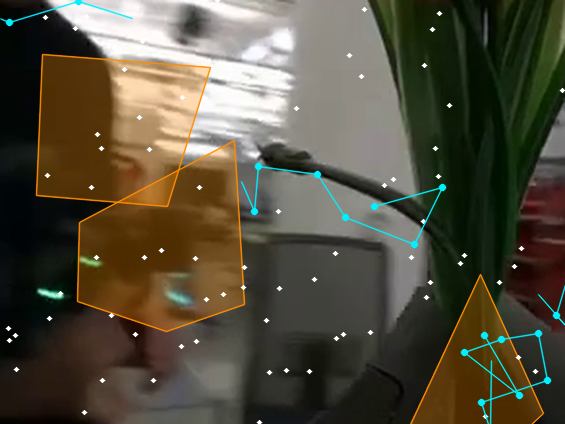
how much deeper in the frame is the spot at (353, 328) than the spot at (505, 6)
My estimate is 2.02 m.

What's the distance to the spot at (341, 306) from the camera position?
About 2.11 m.

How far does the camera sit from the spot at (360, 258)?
The camera is 2.13 m from the spot at (360, 258).

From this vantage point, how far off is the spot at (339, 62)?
2.74 m from the camera.

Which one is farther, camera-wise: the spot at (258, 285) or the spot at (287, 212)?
The spot at (287, 212), I'd say.

